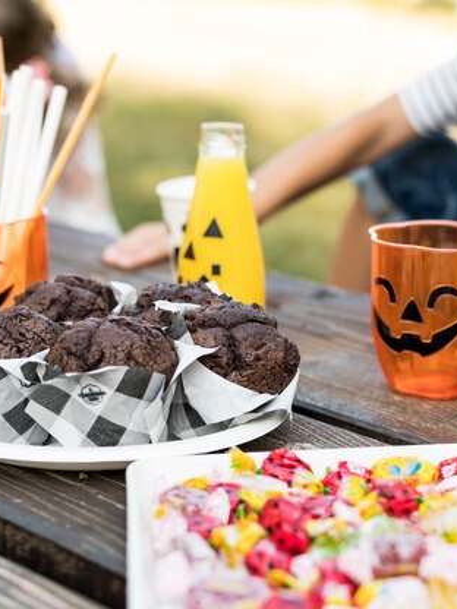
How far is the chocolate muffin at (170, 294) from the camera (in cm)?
106.9
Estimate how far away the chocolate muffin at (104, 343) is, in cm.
93.5
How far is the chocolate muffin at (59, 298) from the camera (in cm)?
110.0
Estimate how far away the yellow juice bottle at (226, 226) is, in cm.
131.4
